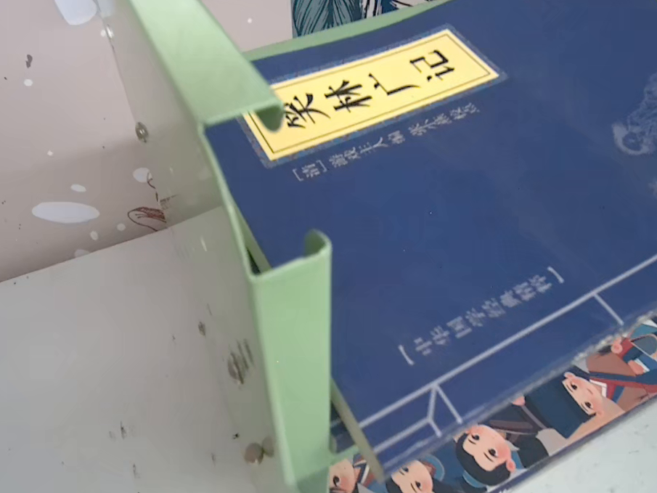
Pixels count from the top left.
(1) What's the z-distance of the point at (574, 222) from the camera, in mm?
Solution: 148 mm from the camera.
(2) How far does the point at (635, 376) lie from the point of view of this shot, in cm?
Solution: Somewhere near 27.8 cm.
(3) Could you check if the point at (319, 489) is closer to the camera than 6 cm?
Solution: No.
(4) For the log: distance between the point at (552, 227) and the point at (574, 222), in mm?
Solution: The distance is about 7 mm.
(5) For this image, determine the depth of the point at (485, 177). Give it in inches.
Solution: 6.1 in.
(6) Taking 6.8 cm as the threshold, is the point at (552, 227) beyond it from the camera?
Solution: Yes.
